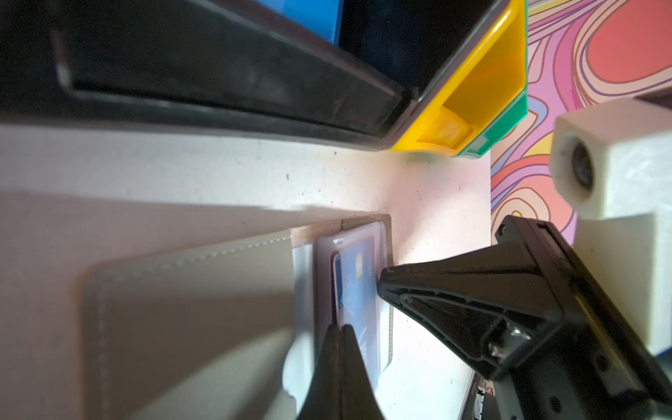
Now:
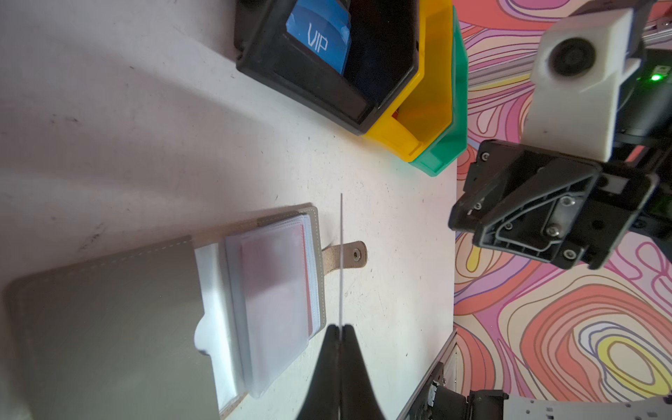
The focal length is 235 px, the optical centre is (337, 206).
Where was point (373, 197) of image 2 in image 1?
[403, 218]
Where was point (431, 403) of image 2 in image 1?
[478, 416]
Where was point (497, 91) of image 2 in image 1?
[543, 17]
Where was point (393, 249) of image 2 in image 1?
hidden
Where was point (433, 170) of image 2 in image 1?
[477, 153]
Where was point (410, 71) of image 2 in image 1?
[494, 7]
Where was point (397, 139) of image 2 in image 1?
[440, 135]
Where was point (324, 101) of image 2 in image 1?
[301, 118]
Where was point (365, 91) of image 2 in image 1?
[388, 65]
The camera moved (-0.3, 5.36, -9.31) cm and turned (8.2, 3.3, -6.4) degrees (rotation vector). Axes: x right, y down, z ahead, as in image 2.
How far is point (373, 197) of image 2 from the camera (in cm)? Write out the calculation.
Match in image 1: (403, 218)
Lens distortion: small
With the camera's turn undone = (403, 218) rotated by (-8.2, -3.3, 6.4) degrees = (386, 258)
Disparity in y = 258 - 197 = 61 px
Pixels from centre = 258 - 206 = 52 px
Depth = (focal length * move down - pixels from centre * move ahead) / disparity = (235 * 5.36 - 52 * (-9.31)) / 61 = (1259.6 - (-484.12)) / 61 = 1743.72 / 61 = 28.6 cm
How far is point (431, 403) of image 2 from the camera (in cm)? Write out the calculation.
Match in image 1: (478, 416)
Lens distortion: small, but non-square pixels can throw off triangulation
Depth: about 44.7 cm
